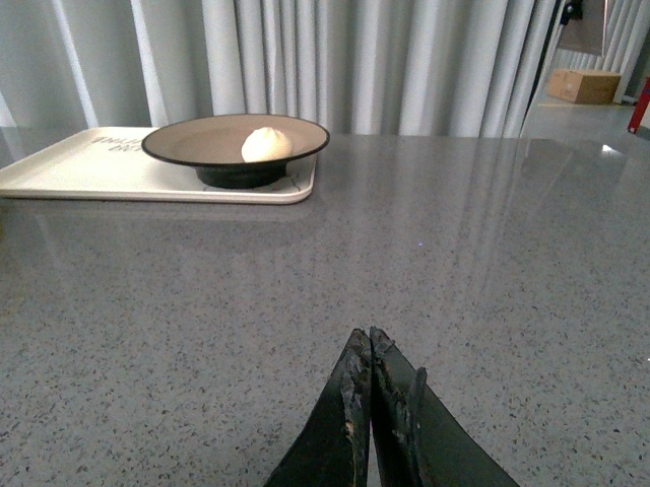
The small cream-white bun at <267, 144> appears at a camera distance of 17.7 in.
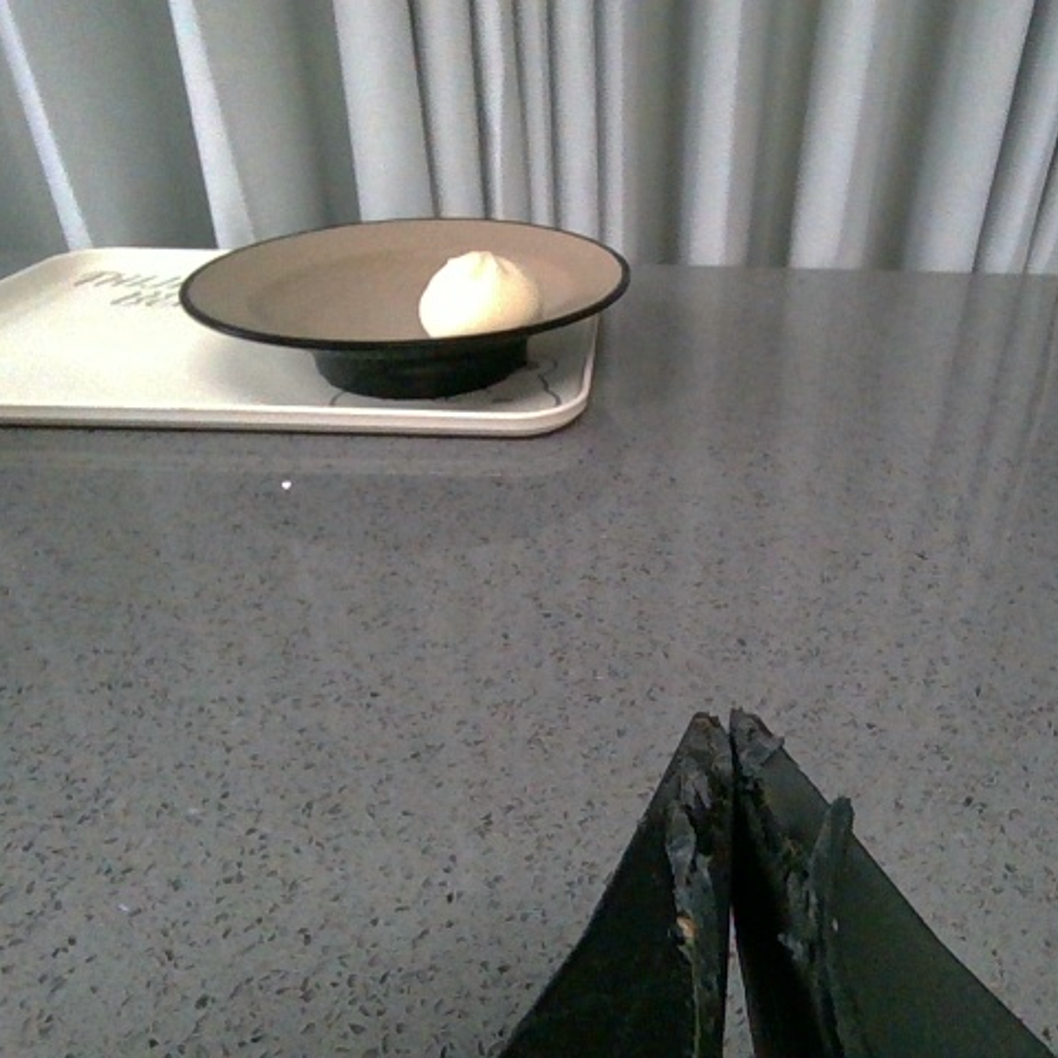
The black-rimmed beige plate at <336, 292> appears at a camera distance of 19.8 in.
